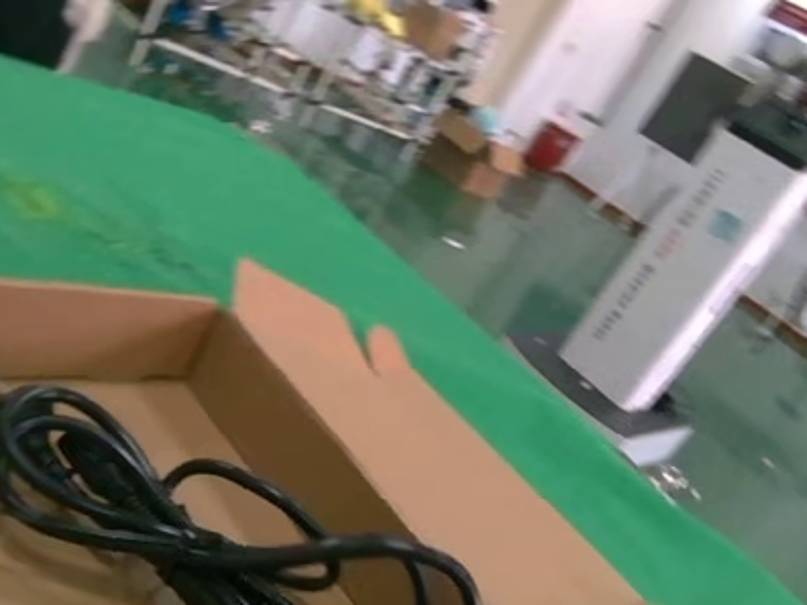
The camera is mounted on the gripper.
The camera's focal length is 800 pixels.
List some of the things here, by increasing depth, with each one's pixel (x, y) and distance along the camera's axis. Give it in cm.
brown cardboard box: [437, 31]; 508.5 cm
brown cardboard box: [459, 151]; 550.1 cm
red bin: [553, 143]; 650.9 cm

